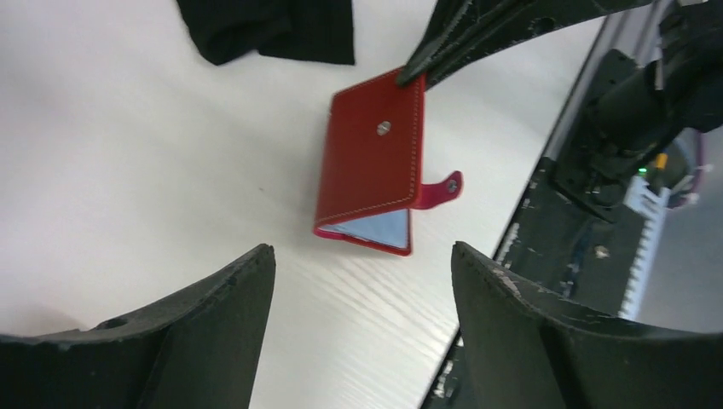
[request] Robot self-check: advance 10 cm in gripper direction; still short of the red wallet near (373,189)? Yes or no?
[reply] No.
